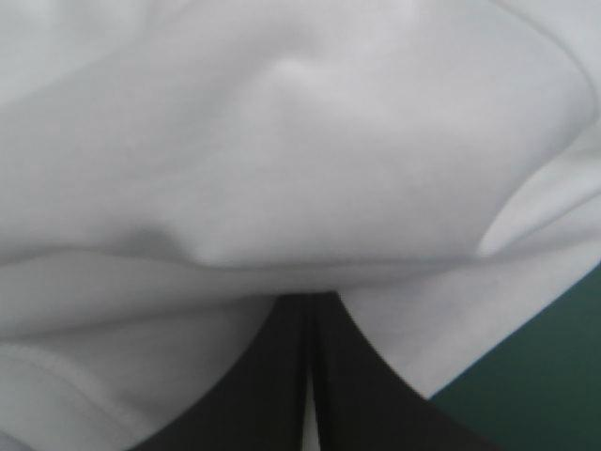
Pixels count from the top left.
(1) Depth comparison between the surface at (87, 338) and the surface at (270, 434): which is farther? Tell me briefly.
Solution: Probably the surface at (87, 338).
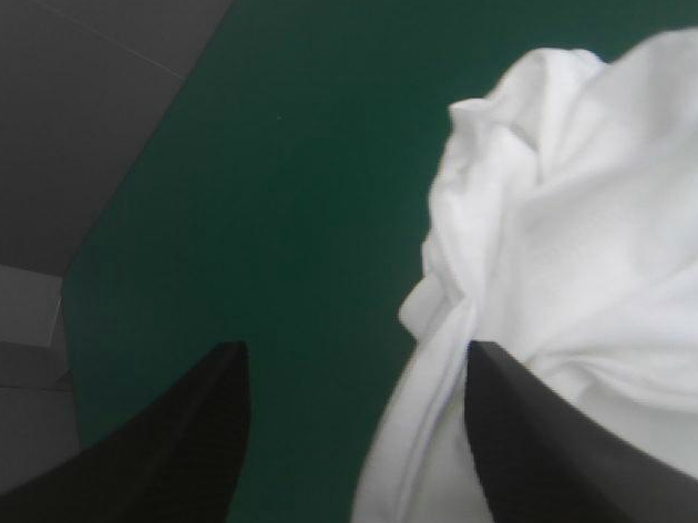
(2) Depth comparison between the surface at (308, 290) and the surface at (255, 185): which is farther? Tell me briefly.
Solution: Probably the surface at (255, 185).
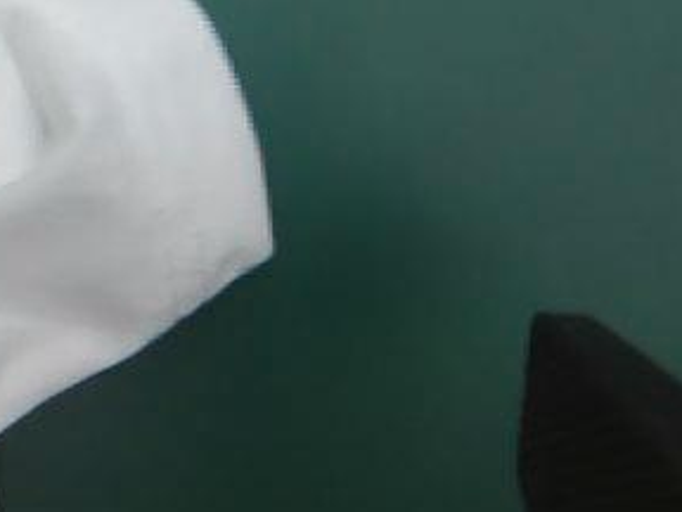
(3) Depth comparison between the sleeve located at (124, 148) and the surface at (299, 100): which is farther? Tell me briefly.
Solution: Probably the surface at (299, 100).
